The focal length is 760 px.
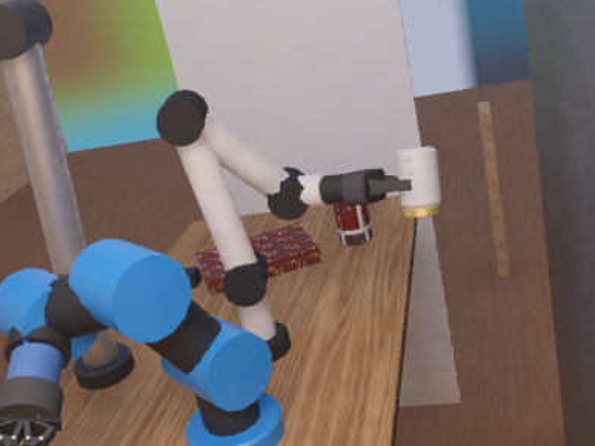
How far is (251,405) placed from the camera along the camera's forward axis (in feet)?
3.515

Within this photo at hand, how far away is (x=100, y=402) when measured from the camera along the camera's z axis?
1287 mm

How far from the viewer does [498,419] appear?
7.273ft

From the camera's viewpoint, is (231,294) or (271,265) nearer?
(231,294)

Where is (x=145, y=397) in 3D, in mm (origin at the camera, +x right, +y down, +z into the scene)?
(-254, 291, 1271)

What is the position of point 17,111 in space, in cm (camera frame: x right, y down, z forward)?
(-42.7, -17.0, 116.4)

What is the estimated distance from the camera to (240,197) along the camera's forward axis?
218.4 centimetres

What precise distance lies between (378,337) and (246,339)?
13.47 inches

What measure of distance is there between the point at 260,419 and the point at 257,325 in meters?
0.221

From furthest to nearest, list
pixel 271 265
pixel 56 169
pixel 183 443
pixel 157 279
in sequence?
pixel 271 265 → pixel 56 169 → pixel 183 443 → pixel 157 279

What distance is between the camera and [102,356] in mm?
1326

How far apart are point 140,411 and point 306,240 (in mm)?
571

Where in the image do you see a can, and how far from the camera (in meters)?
[352, 223], 1.642 meters

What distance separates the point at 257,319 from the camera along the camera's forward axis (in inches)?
50.19

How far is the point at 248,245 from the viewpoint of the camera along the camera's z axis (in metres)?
1.243

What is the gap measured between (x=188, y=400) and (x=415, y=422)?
121.6 cm

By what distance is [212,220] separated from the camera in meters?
1.212

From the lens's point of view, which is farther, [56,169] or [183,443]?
[56,169]

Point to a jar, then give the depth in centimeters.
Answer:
(420, 180), 118.2 centimeters
